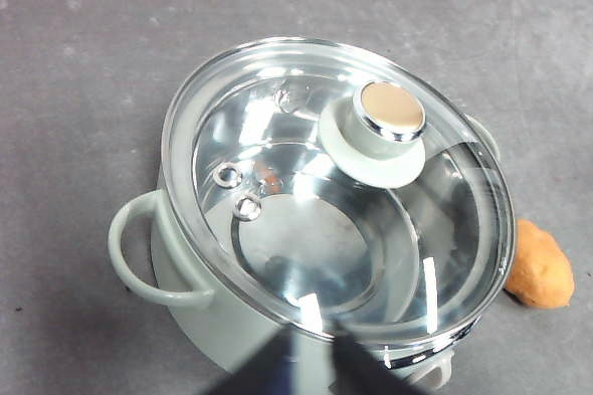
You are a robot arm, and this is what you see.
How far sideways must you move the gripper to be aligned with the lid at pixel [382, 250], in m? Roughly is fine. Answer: Best guess: 0.06m to the right.
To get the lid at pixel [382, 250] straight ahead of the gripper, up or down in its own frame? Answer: You'd move down.
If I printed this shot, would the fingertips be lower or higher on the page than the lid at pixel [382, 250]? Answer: In the shot, the fingertips appear lower than the lid at pixel [382, 250].
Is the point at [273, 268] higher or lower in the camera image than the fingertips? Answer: In the camera image, the point at [273, 268] appears higher than the fingertips.
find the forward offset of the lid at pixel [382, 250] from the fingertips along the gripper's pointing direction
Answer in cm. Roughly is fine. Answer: Around 26cm to go.
